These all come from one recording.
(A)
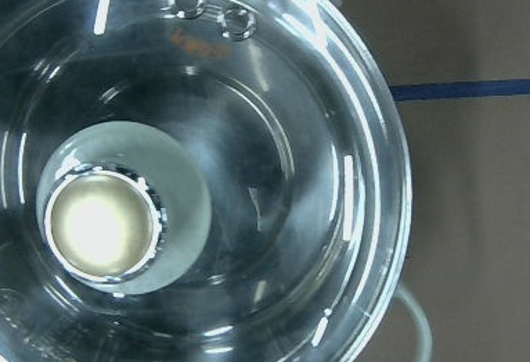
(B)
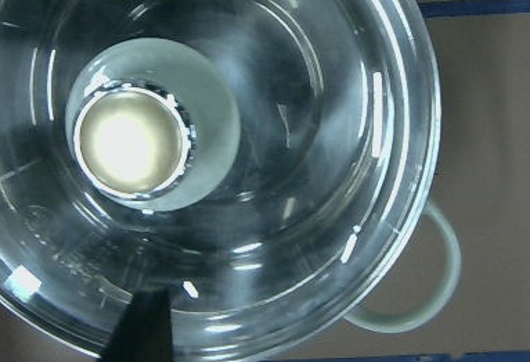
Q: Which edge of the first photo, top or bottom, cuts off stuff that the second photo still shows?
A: Bottom
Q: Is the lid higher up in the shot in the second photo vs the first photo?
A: Yes
